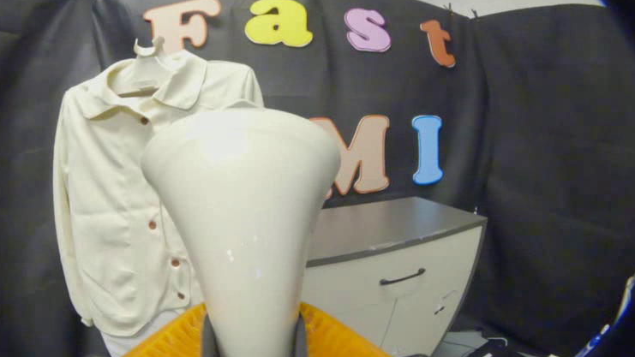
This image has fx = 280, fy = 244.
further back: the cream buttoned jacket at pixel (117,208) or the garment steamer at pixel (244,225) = The cream buttoned jacket.
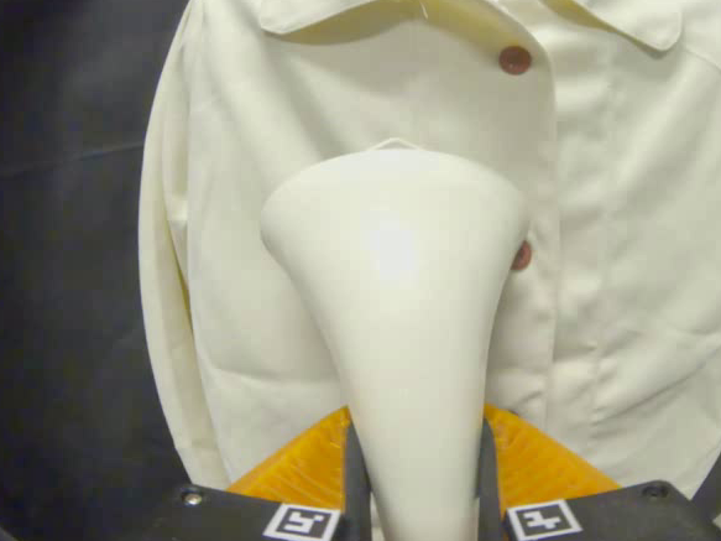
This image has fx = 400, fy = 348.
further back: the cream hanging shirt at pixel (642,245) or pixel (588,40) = The cream hanging shirt at pixel (642,245).
